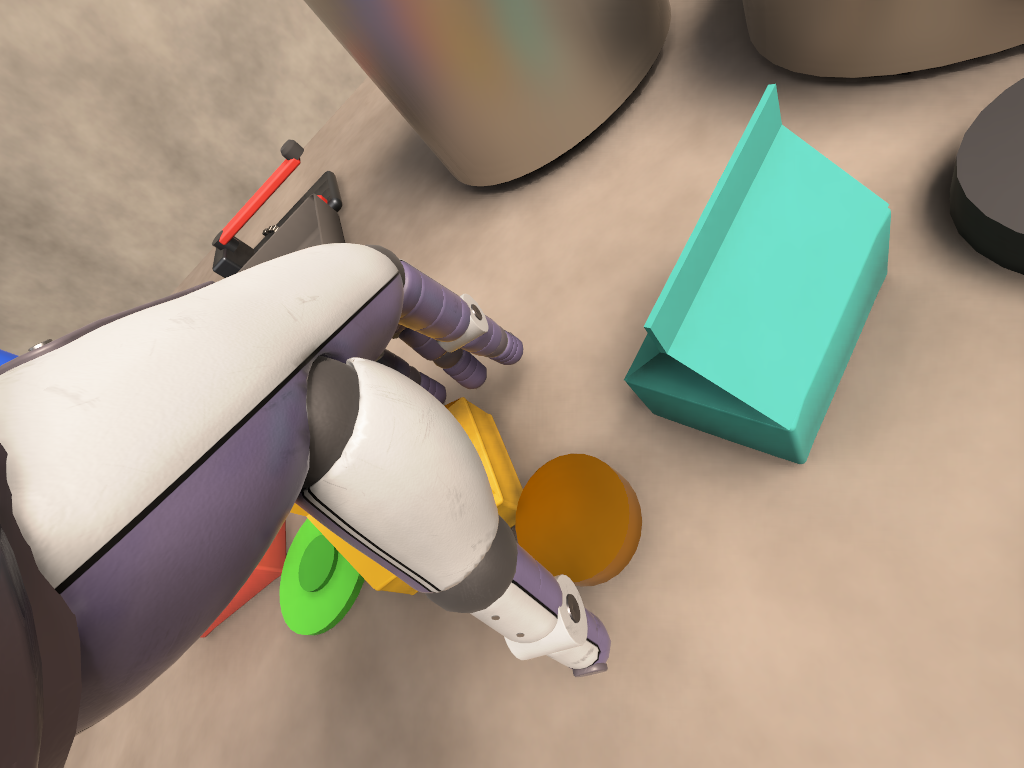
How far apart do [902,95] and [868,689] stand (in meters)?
0.235

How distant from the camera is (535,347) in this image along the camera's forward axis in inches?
10.15

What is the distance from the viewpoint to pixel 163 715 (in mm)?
303

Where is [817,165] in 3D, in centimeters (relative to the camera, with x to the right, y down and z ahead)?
(9.5, -6.8, 14.2)

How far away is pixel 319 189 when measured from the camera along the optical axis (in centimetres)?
55.8

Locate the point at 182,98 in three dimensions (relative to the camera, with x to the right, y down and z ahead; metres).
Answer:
(-0.746, -0.646, 1.029)

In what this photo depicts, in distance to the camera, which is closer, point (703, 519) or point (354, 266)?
point (354, 266)

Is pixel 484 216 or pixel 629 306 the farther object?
pixel 484 216

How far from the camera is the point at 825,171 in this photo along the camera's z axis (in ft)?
0.467

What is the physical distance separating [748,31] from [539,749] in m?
0.375

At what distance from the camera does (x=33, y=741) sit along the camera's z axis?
0.129ft

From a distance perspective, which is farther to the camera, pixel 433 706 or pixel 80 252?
pixel 80 252

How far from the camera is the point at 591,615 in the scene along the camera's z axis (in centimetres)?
14.0

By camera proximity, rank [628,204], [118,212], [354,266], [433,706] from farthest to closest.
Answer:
1. [118,212]
2. [628,204]
3. [433,706]
4. [354,266]

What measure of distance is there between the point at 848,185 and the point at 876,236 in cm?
1.9

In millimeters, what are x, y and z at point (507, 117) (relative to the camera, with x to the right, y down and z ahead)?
(-3, -168, 287)

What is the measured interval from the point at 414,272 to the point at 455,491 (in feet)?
0.259

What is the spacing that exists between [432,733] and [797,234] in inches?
9.27

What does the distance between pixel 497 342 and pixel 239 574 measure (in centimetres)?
14.4

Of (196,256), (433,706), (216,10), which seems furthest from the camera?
(196,256)

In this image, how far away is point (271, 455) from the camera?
64 mm

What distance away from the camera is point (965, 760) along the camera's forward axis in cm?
11.3

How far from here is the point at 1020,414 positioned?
0.442ft
